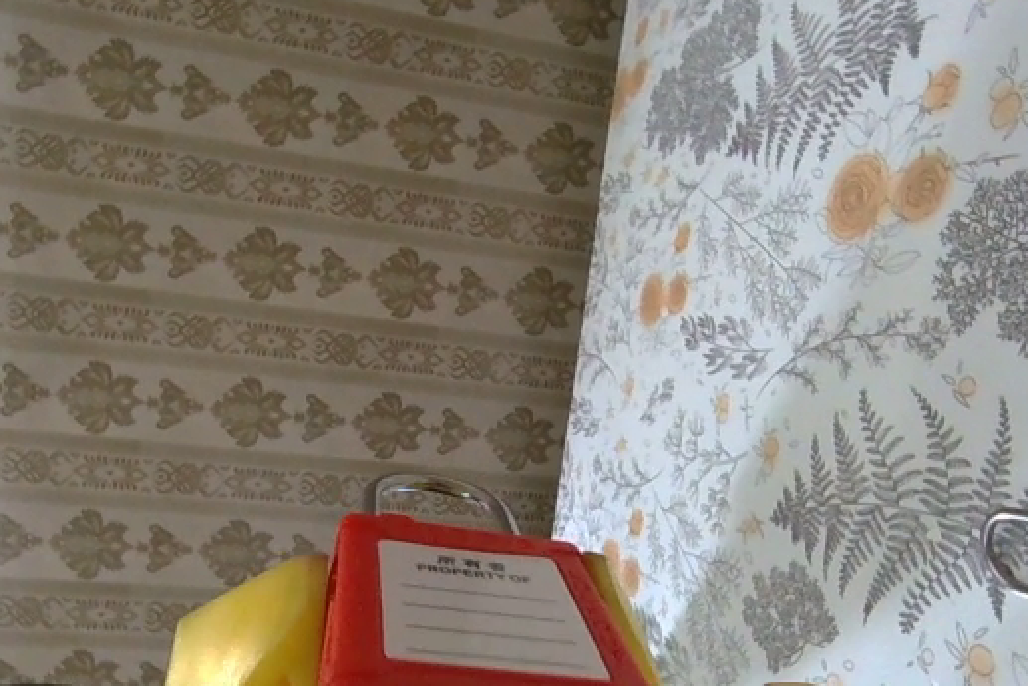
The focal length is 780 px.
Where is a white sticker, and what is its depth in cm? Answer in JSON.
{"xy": [462, 607], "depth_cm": 9.8}
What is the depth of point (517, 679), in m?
0.09
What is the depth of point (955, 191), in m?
0.30
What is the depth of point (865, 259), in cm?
35.1
